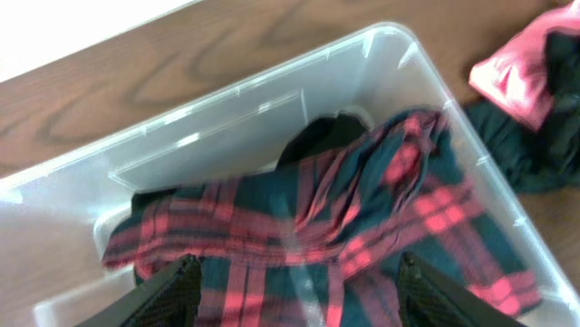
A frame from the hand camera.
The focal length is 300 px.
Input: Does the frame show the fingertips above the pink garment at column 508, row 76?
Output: Nope.
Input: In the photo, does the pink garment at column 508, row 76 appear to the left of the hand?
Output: Nope
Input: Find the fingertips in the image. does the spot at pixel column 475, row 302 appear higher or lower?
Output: In the image, the spot at pixel column 475, row 302 appears lower than the fingertips.
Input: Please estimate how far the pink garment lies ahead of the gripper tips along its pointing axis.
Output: Looks like 0.275 m.
